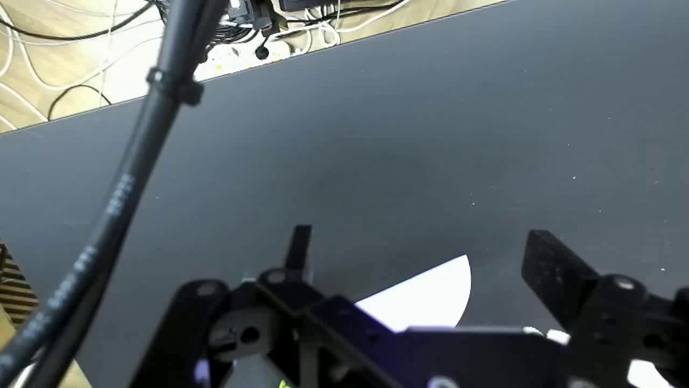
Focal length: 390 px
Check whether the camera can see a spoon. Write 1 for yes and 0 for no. 0
Locate the table with one point. (378, 151)
